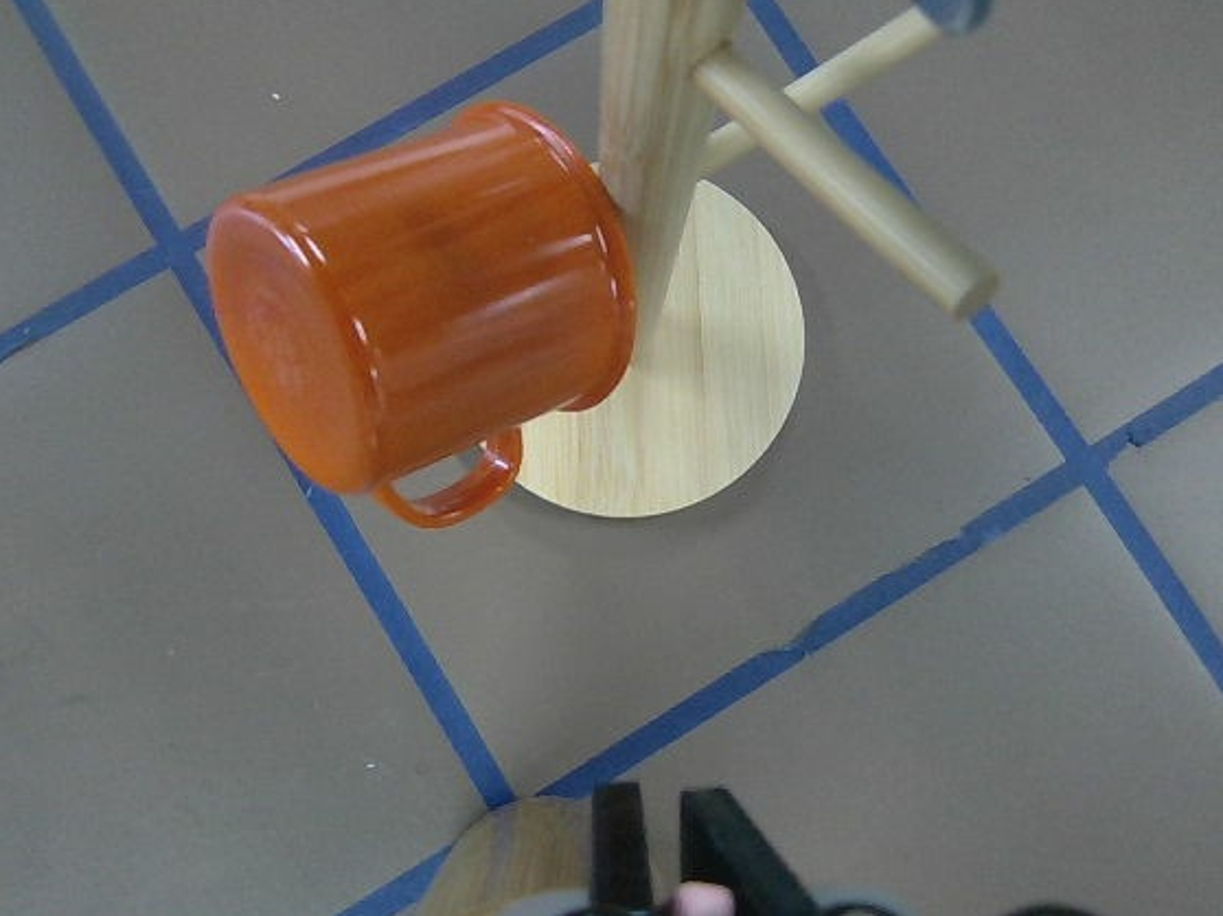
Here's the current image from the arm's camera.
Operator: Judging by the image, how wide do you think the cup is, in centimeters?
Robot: ~9.2cm
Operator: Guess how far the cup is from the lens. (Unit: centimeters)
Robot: ~20.0cm
